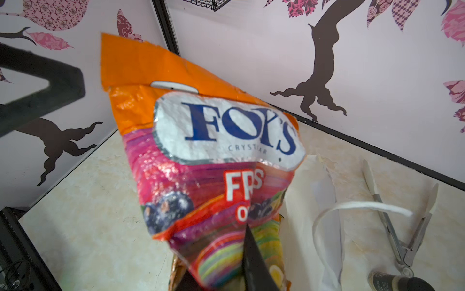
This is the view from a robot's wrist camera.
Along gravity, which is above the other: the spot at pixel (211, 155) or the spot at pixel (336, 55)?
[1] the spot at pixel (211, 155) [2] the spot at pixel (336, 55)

1

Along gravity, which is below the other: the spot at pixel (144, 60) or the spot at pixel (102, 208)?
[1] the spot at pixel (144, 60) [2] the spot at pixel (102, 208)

2

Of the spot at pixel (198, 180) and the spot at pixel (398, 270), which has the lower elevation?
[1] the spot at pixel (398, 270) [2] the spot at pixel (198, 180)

1

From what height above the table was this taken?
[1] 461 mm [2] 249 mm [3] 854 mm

1

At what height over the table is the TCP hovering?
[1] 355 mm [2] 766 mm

1

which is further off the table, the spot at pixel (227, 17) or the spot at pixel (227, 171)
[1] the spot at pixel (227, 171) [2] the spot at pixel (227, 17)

1

